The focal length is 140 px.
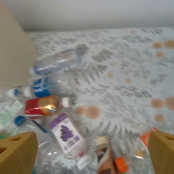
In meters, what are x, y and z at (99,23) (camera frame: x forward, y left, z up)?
(0.597, -0.053, 0.268)

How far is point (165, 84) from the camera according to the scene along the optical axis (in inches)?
15.36

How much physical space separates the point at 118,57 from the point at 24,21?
0.511m

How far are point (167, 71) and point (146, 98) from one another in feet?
0.339

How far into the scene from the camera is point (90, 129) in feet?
1.282

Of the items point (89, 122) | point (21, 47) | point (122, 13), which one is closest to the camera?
point (89, 122)

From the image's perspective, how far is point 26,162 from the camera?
0.082 metres

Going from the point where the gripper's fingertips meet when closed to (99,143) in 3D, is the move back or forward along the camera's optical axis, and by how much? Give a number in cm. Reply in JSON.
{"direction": "forward", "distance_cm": 24.5}

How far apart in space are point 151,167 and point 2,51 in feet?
1.631

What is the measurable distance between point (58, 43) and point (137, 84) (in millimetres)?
362

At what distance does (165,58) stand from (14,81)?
50.5 centimetres

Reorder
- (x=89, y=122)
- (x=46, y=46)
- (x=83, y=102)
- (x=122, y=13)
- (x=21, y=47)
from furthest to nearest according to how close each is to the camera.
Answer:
(x=46, y=46)
(x=122, y=13)
(x=21, y=47)
(x=83, y=102)
(x=89, y=122)

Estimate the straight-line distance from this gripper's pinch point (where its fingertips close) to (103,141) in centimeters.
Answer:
26.5

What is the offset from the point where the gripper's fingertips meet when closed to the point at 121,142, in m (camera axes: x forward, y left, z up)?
(0.261, -0.083, -0.105)

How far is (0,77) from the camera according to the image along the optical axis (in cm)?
47.1

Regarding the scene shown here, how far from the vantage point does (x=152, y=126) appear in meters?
0.351

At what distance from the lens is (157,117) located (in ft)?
1.173

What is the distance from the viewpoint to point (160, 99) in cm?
37.6

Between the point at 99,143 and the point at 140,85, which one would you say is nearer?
the point at 99,143

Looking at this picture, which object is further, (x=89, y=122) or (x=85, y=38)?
(x=85, y=38)

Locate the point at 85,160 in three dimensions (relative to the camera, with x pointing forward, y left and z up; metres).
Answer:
(0.321, 0.003, -0.165)

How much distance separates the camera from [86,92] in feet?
1.465

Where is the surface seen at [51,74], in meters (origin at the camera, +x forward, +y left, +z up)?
(0.518, 0.129, 0.046)

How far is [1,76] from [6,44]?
10.6cm

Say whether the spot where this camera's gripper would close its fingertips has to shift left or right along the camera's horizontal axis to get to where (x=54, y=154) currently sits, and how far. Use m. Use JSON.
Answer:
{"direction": "left", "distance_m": 0.090}

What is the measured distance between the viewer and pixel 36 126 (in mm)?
413

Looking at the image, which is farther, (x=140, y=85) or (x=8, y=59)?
(x=8, y=59)
